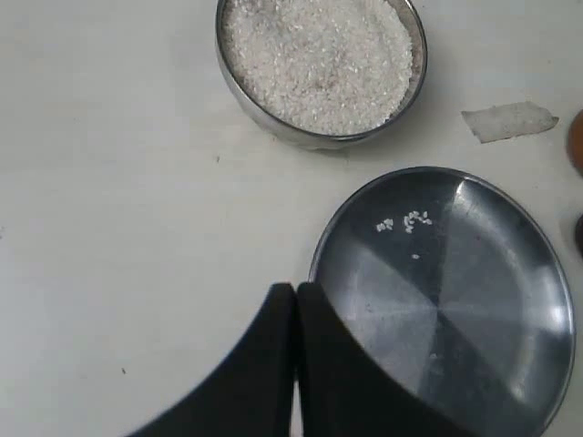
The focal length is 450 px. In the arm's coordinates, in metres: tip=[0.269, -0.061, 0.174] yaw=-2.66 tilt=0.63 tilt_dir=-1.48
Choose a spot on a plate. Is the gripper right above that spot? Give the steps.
Plate: pixel (510, 272)
Going straight down, the gripper lands at: (218, 304)
Gap right in the image ≈ 0.216 m
Gap up in the image ≈ 0.024 m
Image right, in the arm's axes = (cos(yaw), sin(yaw)) = (cos(-2.66), sin(-2.66)) = (-0.886, -0.463)
Image up, in the arm's axes = (-sin(yaw), cos(yaw)) = (0.463, -0.886)
Move = gap right × image right + gap up × image up = 0.216 × (-0.886, -0.463) + 0.024 × (0.463, -0.886) = (-0.180, -0.121) m
New position = tip + move = (0.269, -0.061) + (-0.180, -0.121) = (0.089, -0.182) m
Length of the move = √((-0.180)² + (-0.121)²) = 0.217 m
Lined up (within 0.02 m)? 0.217 ≥ 0.02, so no
